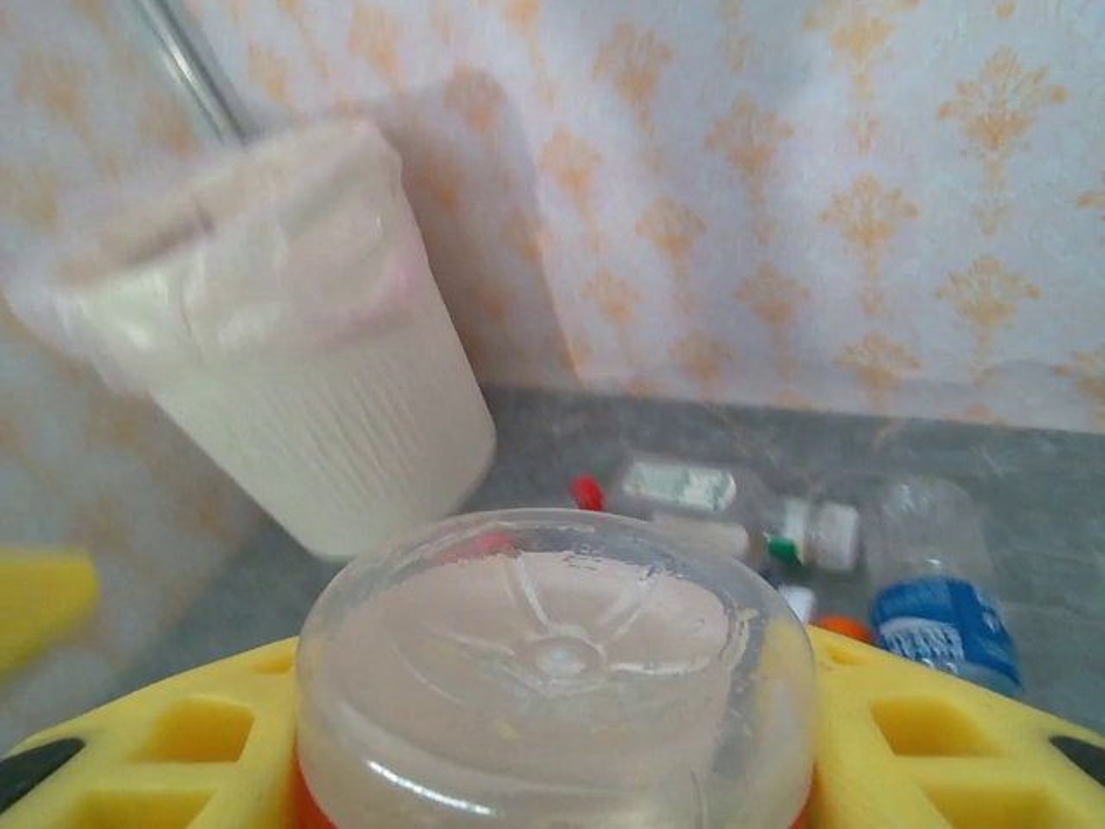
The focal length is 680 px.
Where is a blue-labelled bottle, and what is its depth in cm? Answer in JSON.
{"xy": [929, 565], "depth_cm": 35.3}
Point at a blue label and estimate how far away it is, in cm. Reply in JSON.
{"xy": [934, 620], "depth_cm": 32.6}
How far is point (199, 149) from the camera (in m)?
0.66
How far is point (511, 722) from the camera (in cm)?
6.4
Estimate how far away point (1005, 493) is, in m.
0.44
